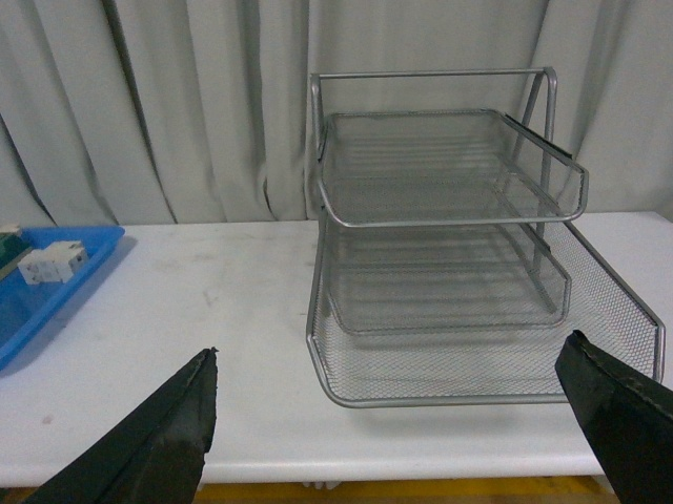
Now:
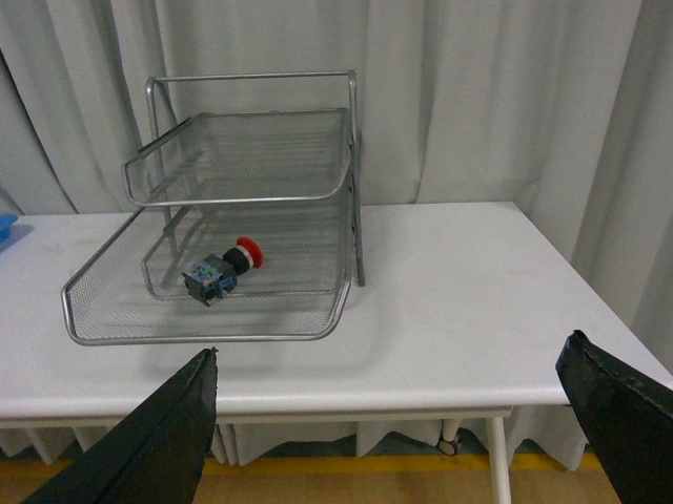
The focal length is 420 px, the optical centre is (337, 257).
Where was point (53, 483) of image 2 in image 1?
on the gripper
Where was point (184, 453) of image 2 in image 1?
on the gripper
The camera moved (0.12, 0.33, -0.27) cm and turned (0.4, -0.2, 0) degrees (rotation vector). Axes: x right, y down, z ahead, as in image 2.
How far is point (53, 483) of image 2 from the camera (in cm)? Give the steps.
Match in image 1: it moves with the camera, so can't triangulate
Depth by eye: about 6.2 cm
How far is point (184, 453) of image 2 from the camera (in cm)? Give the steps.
Match in image 1: it moves with the camera, so can't triangulate
Depth by eye: about 8.1 cm
